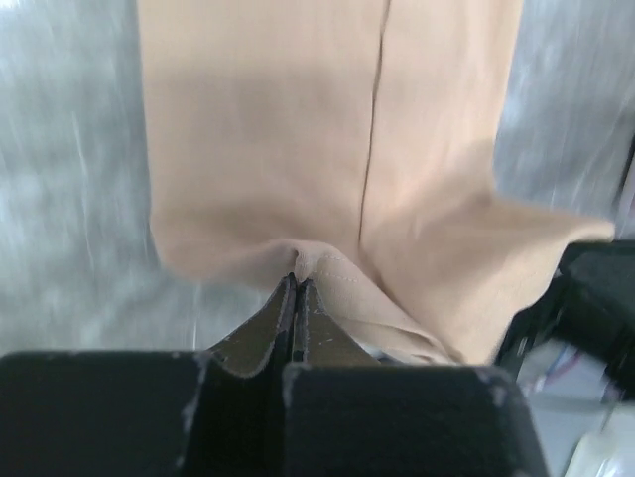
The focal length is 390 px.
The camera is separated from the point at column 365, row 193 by 23.5 cm.
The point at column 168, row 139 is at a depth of 17.1 cm.
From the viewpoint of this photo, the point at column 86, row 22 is 14.3 cm away.
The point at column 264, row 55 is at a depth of 17.9 cm.
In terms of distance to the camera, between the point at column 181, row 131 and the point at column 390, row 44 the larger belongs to the point at column 390, row 44.
